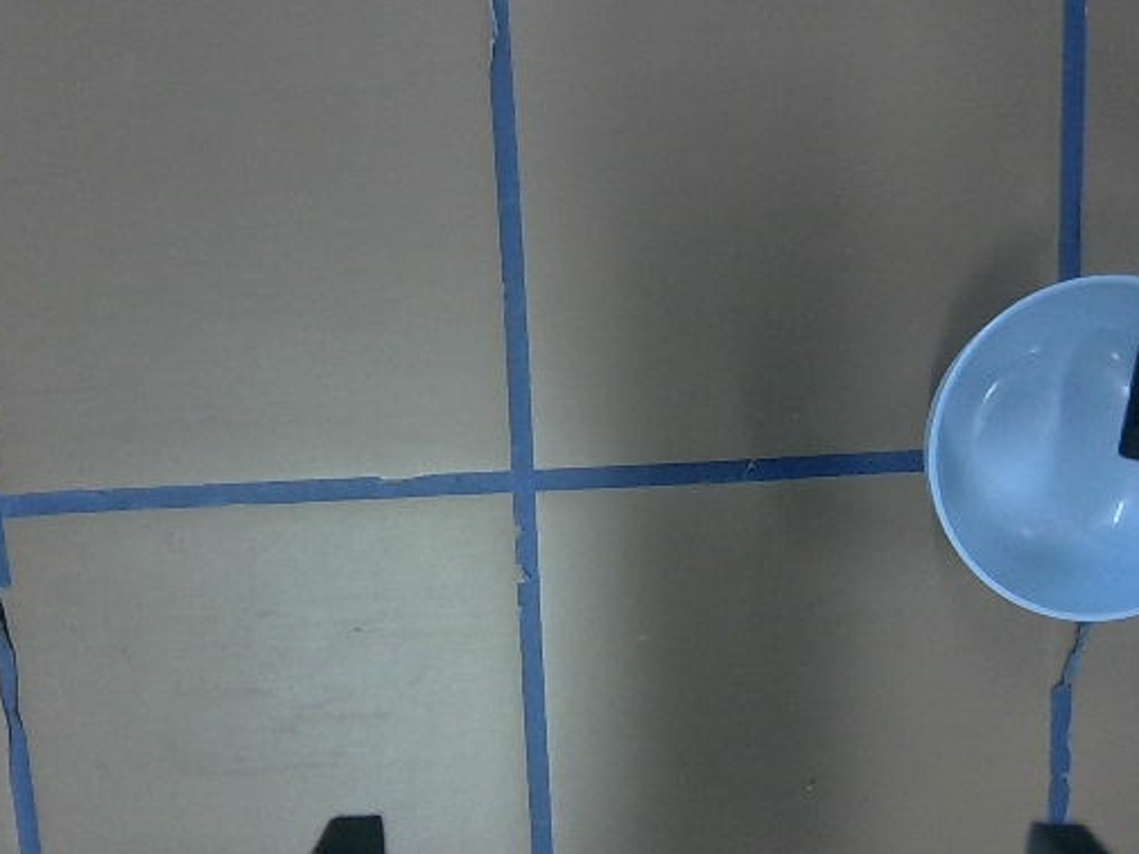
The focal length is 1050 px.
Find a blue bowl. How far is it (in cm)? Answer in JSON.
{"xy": [1088, 534], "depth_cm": 45.3}
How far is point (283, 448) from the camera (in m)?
0.470
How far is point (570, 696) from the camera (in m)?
0.484
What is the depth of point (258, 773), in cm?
49.2
